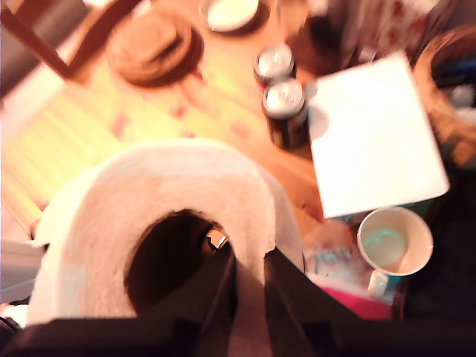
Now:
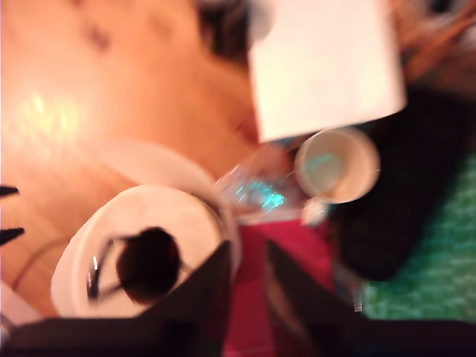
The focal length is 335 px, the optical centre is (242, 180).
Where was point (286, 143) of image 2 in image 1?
[348, 219]
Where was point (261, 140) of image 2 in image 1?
[325, 216]
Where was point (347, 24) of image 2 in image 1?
[394, 119]
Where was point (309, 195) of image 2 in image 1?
[373, 267]
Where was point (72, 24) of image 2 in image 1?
[175, 131]
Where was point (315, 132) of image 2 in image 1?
[372, 210]
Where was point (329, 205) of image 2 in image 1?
[394, 277]
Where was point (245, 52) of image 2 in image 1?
[309, 144]
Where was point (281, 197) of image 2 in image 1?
[346, 267]
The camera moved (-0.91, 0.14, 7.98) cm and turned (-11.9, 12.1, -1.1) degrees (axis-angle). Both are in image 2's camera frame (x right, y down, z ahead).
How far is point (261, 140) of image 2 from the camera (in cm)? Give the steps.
Same point in image 1: (325, 216)
Lens distortion: small
Without the rotation = (325, 216) rotated by (11.9, -12.1, 1.1) degrees = (252, 147)
Disparity in x = 252 − 261 = -9 px, too small to triangulate
Depth ≈ 44.9 cm
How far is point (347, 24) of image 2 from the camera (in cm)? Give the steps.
Same point in image 1: (394, 119)
Lens distortion: small
Without the rotation = (394, 119) rotated by (11.9, -12.1, 1.1) degrees = (323, 53)
Disparity in y = 53 − 24 = 29 px
Pixels from centre = 53 − 180 = -127 px
Depth = (focal length × move down − pixels from centre × move ahead) / disparity = (335 × 0.14 − (-127) × 7.98) / 29 = (46.9 − (-1013.46)) / 29 = 1060.36 / 29 = 36.6 cm
